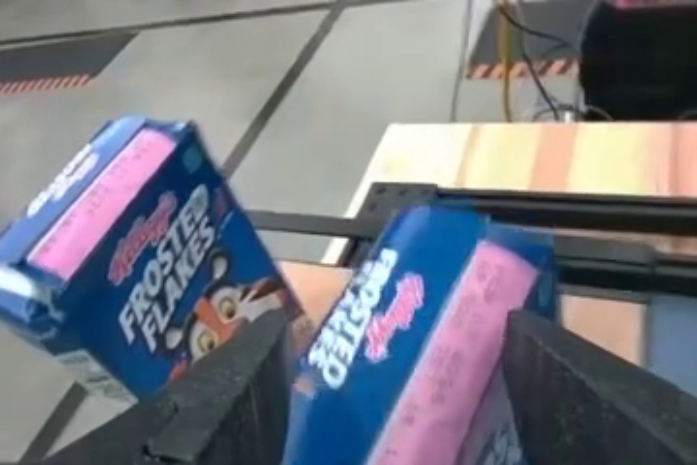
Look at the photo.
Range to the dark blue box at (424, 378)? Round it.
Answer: 11 cm
